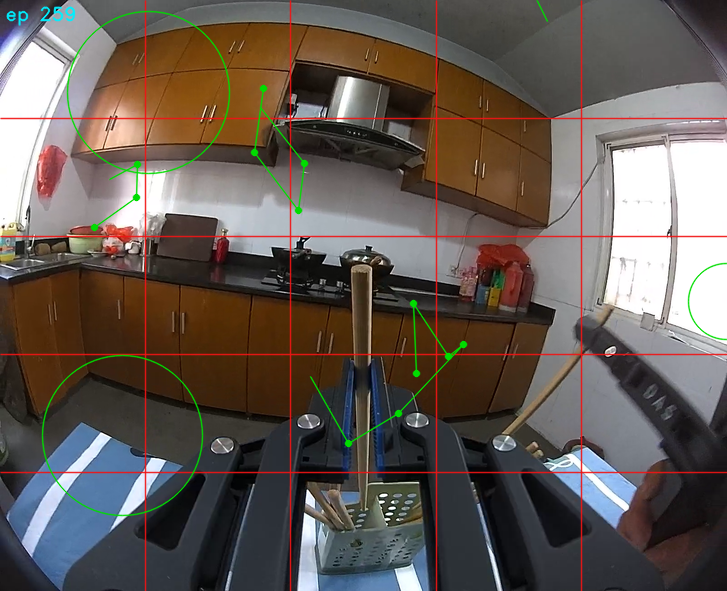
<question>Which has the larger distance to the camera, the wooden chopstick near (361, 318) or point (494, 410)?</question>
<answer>point (494, 410)</answer>
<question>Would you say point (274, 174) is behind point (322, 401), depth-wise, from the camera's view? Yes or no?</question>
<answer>yes</answer>
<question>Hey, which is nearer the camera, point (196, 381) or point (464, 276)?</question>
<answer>point (196, 381)</answer>
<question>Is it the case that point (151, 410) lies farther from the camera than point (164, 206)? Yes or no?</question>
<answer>no</answer>
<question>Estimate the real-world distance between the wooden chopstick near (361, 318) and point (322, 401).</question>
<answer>0.03 m</answer>
